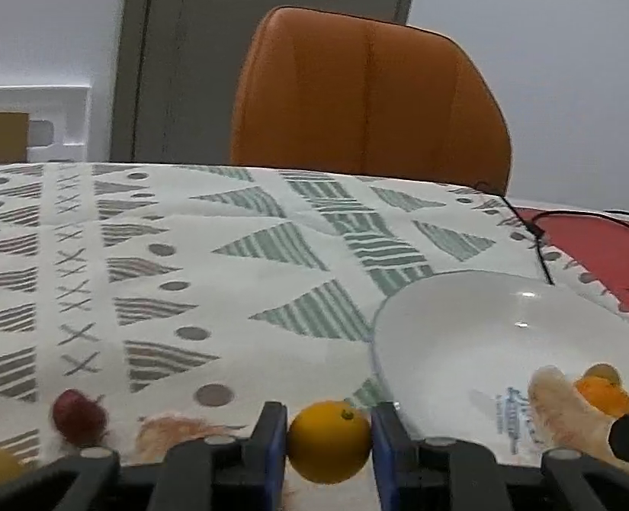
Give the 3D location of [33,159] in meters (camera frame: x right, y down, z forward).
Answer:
(-0.823, -0.289, 1.506)

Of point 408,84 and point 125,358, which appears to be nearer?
point 125,358

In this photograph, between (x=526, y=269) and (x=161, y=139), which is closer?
(x=526, y=269)

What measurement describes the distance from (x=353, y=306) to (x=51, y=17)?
57.76 inches

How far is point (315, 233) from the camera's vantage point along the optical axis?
43.4 cm

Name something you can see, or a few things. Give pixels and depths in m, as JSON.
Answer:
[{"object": "white plate", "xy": [460, 337], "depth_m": 0.320}, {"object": "red fruit", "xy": [77, 415], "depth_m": 0.211}, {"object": "orange chair", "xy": [369, 101], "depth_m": 0.842}]

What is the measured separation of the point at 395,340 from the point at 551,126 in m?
1.063

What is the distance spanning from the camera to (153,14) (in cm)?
147.9

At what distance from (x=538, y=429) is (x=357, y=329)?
120mm

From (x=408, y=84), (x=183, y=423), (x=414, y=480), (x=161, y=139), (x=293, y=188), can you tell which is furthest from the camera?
(x=161, y=139)

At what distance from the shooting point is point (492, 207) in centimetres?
56.5

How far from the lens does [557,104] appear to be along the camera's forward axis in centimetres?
114.1

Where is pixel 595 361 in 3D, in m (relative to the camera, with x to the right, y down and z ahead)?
(0.175, 0.065, 0.319)

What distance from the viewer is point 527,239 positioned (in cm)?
50.6

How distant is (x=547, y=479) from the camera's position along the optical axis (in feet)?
0.284

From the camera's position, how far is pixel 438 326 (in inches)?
12.32

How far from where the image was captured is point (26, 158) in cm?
149.0

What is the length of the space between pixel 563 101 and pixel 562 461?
120.8 cm
